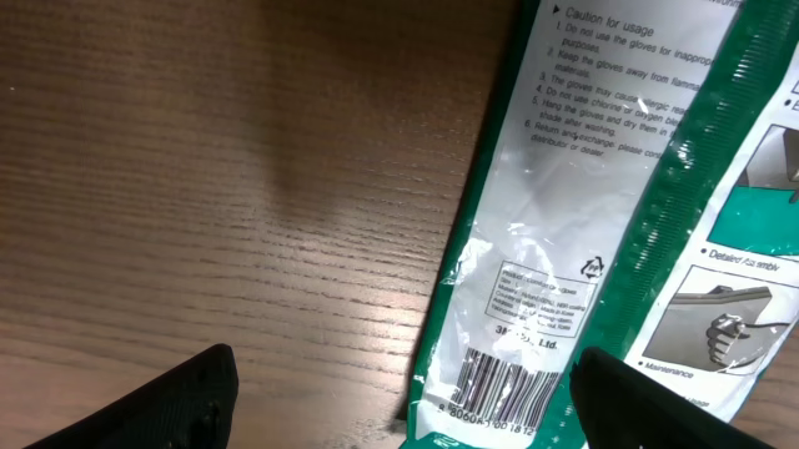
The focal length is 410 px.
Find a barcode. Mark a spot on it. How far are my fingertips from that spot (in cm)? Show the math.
Where the fingertips would meet: at (398, 368), depth: about 9.5 cm
Barcode: at (503, 393), depth: about 15.8 cm
Forward = object depth - fingertip depth = 15.8 - 9.5 = 6.3 cm
Right of the fingertips: about 4.1 cm
Down from the fingertips: about 3.2 cm
Distance = sqrt(forward^2 + right^2 + down^2) = sqrt(6.3^2 + 4.1^2 + 3.2^2) = 8.2 cm
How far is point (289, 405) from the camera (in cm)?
17.2
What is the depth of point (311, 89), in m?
0.128
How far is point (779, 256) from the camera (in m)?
0.133
